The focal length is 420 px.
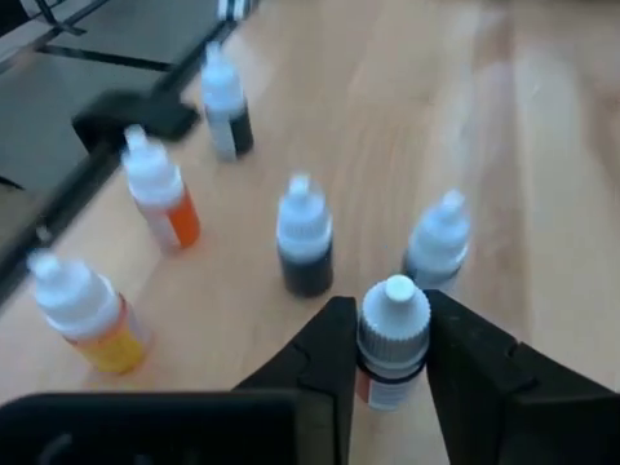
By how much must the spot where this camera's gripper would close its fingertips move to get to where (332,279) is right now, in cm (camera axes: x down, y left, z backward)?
(-0.1, 1.2, -4.8)

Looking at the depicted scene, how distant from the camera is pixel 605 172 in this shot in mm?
187

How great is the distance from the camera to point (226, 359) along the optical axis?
14.1 cm

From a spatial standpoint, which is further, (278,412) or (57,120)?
(57,120)

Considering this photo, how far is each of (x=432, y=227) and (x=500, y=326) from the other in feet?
0.170

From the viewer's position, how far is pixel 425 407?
0.415 ft

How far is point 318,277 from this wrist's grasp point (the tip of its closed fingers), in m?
0.041

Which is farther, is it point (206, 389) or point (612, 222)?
point (612, 222)

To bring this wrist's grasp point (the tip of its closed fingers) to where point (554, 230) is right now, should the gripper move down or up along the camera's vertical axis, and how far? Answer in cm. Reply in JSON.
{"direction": "up", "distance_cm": 2.0}

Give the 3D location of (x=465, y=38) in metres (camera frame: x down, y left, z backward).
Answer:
(-0.131, -0.105, -0.272)

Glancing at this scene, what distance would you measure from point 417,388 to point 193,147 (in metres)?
0.152

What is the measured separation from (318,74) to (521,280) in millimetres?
166

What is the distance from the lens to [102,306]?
12.1cm

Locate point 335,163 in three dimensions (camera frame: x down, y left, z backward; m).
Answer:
(-0.033, -0.012, -0.199)

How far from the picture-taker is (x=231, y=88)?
182mm

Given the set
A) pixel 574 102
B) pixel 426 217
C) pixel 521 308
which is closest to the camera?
pixel 426 217

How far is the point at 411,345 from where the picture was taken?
0.286 ft

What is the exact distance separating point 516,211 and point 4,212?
53.3 centimetres

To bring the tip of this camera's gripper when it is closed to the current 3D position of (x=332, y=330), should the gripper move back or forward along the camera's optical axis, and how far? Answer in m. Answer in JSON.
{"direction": "back", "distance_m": 0.028}

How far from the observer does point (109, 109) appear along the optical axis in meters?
0.221

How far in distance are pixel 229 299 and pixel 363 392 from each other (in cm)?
6.5

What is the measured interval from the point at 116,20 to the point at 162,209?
2480 mm

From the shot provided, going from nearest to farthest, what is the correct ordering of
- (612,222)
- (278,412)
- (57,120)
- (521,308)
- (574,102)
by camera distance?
(278,412) → (521,308) → (612,222) → (574,102) → (57,120)

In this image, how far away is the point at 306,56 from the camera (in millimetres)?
263

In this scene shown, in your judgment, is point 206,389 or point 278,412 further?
point 206,389

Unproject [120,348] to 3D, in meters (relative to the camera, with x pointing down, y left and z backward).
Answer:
(0.035, 0.057, -0.132)

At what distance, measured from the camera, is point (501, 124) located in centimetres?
21.3
